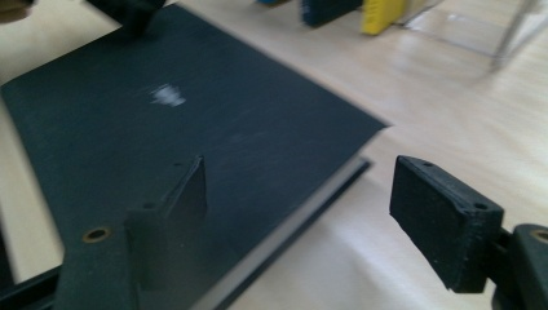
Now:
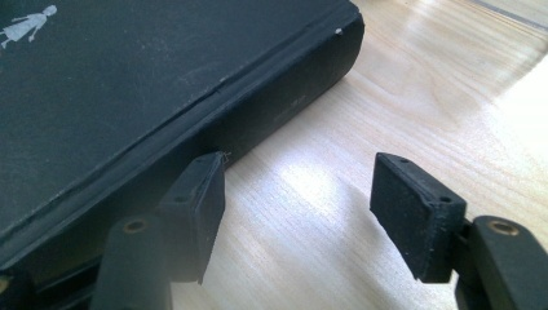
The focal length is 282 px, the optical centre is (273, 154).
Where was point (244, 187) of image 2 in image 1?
hidden
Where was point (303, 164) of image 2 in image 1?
hidden
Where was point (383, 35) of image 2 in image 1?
[356, 67]
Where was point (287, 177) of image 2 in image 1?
hidden
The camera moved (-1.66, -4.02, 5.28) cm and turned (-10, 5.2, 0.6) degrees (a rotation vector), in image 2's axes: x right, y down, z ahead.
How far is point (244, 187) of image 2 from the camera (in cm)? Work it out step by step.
Match in image 1: hidden, so can't triangulate
Estimated depth ≈ 12.3 cm
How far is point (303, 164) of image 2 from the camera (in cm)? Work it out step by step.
Match in image 1: hidden, so can't triangulate
Estimated depth ≈ 12.7 cm
